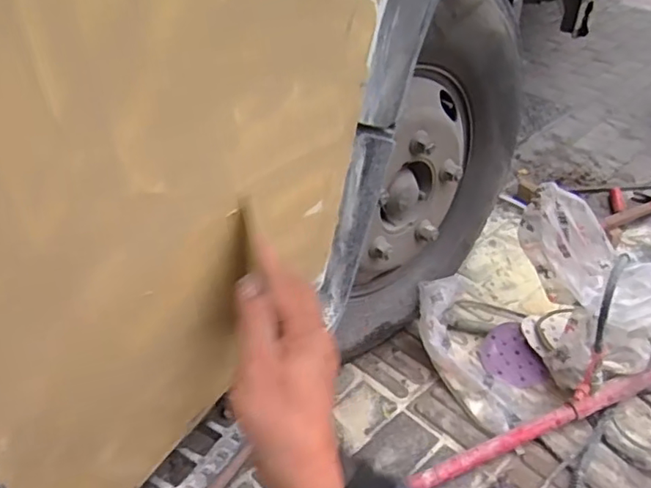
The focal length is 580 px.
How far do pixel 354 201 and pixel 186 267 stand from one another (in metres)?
0.265

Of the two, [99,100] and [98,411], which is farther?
[98,411]

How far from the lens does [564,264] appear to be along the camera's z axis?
102.0cm

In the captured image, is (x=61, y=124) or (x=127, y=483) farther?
(x=127, y=483)

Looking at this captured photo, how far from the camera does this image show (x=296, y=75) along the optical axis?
0.471 metres

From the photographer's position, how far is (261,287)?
0.425m

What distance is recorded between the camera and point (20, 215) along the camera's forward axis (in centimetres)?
28.9

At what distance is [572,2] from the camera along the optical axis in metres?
1.553

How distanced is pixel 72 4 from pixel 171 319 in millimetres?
224

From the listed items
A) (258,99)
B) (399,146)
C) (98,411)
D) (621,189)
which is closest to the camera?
(98,411)

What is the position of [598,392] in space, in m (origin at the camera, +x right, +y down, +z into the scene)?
(0.494, 0.268, 1.043)

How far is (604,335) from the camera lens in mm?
1006

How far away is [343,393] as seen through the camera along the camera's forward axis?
1.139 meters

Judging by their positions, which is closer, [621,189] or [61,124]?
[61,124]

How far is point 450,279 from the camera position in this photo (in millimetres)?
1178

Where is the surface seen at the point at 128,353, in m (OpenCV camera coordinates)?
(-0.133, 0.074, 0.393)

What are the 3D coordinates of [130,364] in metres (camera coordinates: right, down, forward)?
(-0.134, 0.083, 0.400)

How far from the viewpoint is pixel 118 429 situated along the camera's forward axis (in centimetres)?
41.6

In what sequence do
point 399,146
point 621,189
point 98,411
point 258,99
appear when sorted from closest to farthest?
point 98,411 < point 258,99 < point 399,146 < point 621,189

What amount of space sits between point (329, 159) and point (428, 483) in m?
0.631

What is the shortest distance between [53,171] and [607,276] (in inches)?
37.84

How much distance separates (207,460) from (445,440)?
2.050 ft

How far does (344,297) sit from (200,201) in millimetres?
311
